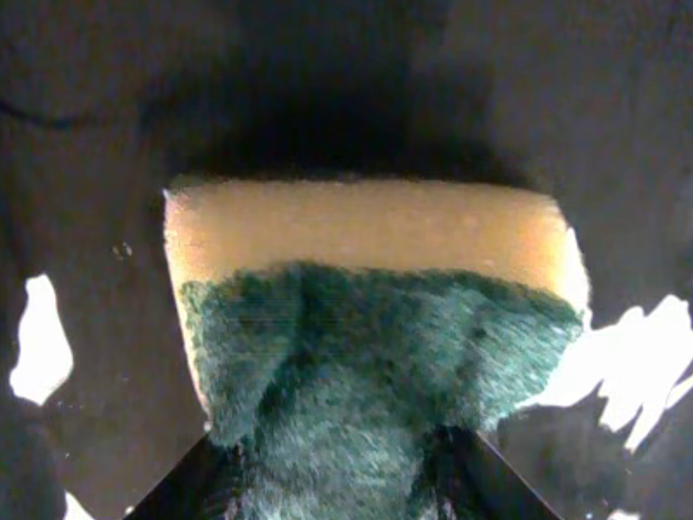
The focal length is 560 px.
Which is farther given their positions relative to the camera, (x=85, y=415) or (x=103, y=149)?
(x=85, y=415)

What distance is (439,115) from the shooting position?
0.258 feet

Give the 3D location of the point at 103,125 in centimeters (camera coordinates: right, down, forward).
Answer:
(-3.4, -1.9, 7.8)

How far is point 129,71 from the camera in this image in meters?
0.08

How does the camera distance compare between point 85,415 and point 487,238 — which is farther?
point 85,415

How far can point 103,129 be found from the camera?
78mm

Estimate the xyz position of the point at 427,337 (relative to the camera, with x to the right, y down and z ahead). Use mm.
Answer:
(10, 9, 67)

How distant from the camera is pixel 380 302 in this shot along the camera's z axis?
65 millimetres

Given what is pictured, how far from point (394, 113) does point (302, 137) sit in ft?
0.04

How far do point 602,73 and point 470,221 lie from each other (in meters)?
0.03

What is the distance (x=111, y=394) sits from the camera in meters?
0.10

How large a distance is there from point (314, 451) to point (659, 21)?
0.07 meters

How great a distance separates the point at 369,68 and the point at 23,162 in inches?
2.01

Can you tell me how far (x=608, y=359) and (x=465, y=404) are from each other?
45 millimetres

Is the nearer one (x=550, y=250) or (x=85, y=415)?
(x=550, y=250)

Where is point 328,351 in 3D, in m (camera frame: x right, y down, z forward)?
(-0.002, 0.011, 0.069)

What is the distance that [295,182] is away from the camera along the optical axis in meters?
0.08

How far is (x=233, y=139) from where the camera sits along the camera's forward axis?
7.8 cm

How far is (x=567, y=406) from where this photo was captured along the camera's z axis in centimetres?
10.8

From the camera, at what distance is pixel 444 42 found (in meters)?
0.07

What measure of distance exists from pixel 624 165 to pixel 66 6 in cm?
8.3
